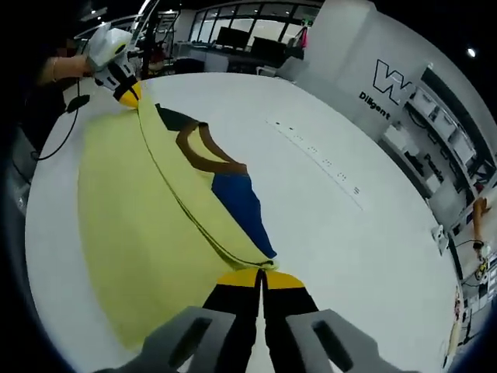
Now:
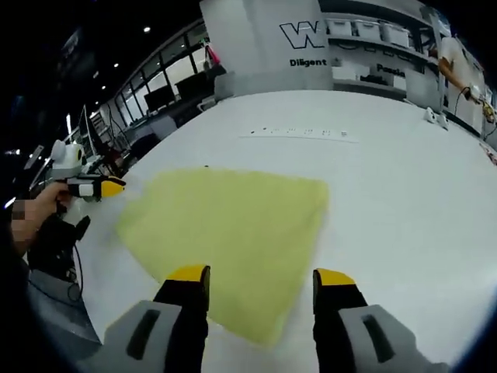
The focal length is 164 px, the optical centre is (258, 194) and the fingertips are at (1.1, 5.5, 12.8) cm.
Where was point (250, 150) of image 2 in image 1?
[261, 138]
